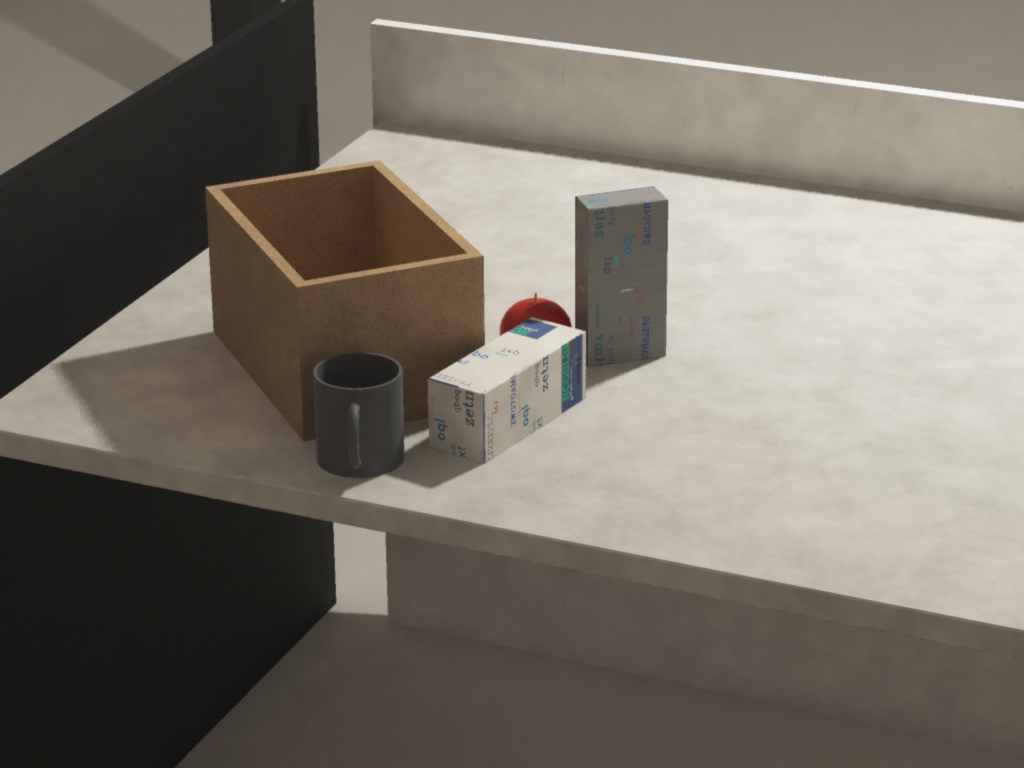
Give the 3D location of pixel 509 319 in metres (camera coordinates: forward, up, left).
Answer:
(3.088, 0.068, 0.003)

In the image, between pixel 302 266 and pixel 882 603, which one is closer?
pixel 882 603

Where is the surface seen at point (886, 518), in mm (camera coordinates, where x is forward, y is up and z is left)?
(2798, -129, -359)

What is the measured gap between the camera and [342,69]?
6.33 m

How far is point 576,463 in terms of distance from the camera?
2.91 metres

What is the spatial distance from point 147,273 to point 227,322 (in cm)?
39.8

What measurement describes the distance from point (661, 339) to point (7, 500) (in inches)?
30.42

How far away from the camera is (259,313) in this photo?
119.20 inches

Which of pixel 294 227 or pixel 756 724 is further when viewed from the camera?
pixel 756 724

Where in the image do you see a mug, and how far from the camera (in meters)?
(359, 414), 2.855 meters

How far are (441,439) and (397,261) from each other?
312 millimetres

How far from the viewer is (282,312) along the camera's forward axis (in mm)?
2949

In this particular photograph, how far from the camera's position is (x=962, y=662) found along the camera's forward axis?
379.1 centimetres

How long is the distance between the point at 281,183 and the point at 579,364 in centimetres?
40.0

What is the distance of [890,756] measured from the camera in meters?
3.81

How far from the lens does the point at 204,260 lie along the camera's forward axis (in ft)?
11.14

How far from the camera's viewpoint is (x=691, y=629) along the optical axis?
3.94 metres

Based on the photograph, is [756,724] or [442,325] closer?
[442,325]
